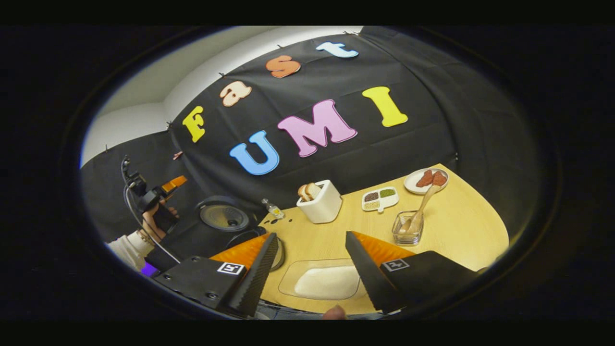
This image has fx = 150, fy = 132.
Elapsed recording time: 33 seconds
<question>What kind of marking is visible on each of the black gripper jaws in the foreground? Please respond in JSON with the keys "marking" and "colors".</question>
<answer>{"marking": "square fiducial-style tag", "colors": ["black", "white"]}</answer>
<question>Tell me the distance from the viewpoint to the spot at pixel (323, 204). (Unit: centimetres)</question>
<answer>55.5</answer>
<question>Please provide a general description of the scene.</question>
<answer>A wide-angle view shows a light wooden table set with several food-related items, with two black and orange gripper jaws in the foreground. Behind the table, a black cloth backdrop displays colorful letters. At the left, a hand is holding a black and orange device.</answer>
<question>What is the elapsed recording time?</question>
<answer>33 seconds</answer>
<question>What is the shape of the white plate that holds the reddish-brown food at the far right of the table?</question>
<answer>The plate is round.</answer>
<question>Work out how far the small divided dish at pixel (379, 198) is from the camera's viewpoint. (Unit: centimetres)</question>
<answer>54.2</answer>
